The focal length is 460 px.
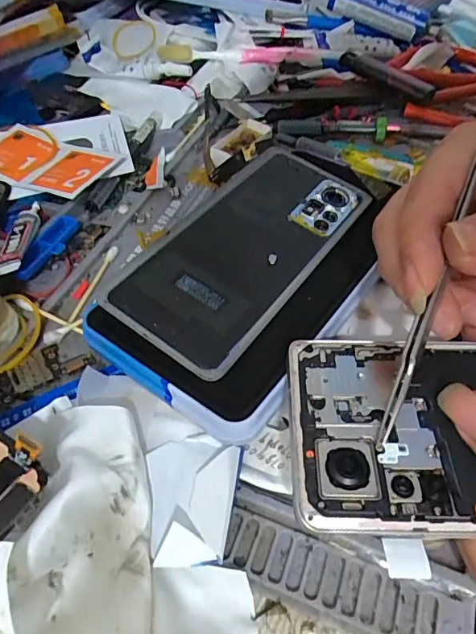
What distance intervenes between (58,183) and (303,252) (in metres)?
0.159

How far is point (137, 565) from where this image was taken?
157mm

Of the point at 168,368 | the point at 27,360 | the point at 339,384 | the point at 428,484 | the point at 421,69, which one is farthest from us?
the point at 421,69

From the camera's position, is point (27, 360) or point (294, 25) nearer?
point (27, 360)

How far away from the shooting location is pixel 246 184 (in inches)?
10.67

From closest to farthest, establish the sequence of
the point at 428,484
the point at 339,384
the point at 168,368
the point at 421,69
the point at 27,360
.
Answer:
the point at 428,484 < the point at 339,384 < the point at 168,368 < the point at 27,360 < the point at 421,69

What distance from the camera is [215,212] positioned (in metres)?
0.253

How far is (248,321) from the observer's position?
0.706 feet

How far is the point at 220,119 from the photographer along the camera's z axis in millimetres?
358

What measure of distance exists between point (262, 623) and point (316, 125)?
0.320 meters

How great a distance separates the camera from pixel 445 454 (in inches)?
6.13

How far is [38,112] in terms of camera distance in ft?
1.144

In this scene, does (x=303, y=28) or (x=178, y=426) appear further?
(x=303, y=28)

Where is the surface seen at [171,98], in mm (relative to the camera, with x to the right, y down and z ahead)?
(-54, -176, 365)

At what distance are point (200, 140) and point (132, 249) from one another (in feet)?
0.418

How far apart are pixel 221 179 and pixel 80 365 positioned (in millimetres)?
163

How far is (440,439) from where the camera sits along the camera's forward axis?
159 millimetres

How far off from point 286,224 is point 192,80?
212mm

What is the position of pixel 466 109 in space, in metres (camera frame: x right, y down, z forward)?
(0.189, -0.172, 0.371)

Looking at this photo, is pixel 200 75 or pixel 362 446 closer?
pixel 362 446

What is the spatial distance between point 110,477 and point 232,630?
0.065 metres

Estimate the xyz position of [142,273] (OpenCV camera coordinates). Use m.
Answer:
(-0.047, -0.022, 0.226)

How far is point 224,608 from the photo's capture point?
16.0cm
